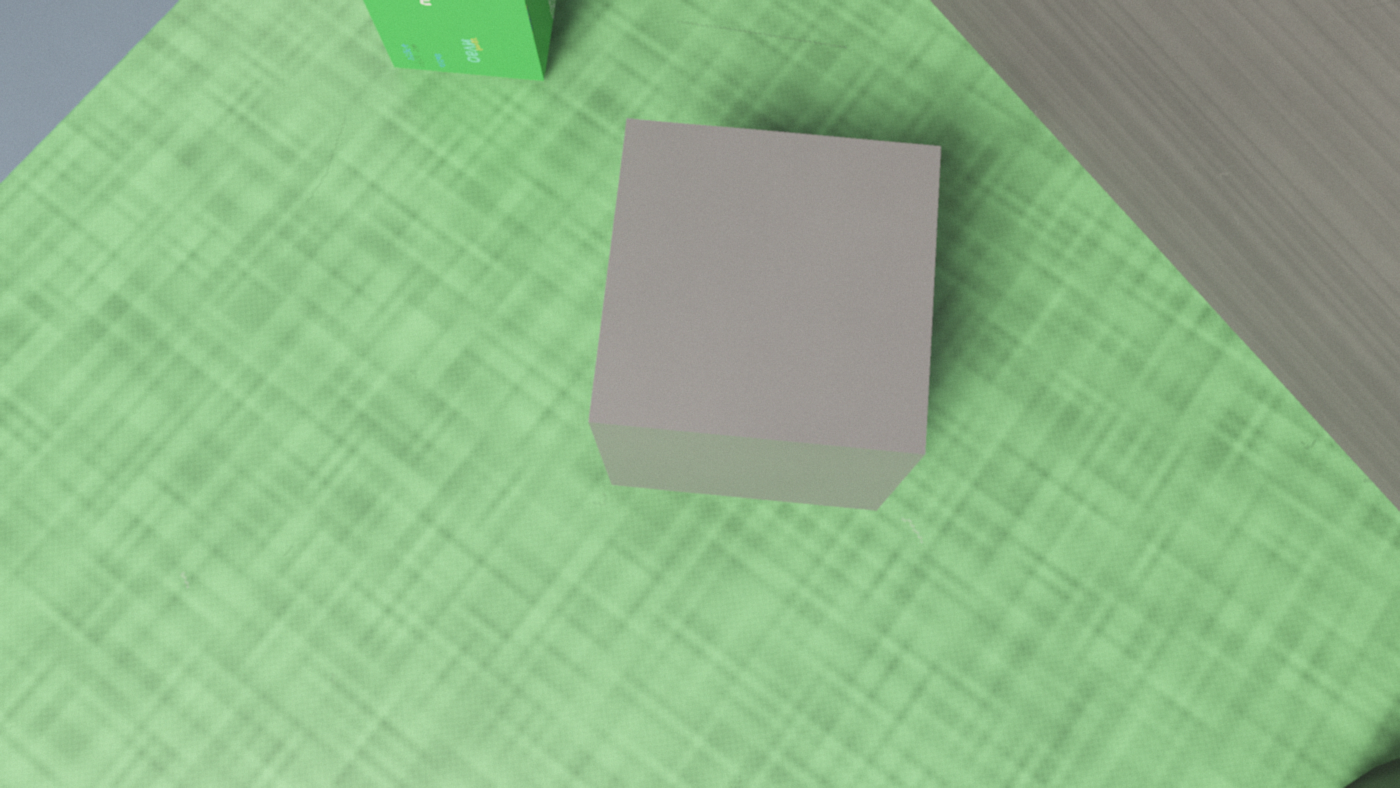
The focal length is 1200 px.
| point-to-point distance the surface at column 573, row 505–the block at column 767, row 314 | 3.0 inches. |
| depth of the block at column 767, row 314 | 8.5 inches. |
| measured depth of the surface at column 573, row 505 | 10.5 inches. |
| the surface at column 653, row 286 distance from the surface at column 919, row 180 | 2.1 inches. |
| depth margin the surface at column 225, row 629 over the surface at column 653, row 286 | 1.7 inches. |
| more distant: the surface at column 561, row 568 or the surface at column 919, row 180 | The surface at column 561, row 568. |
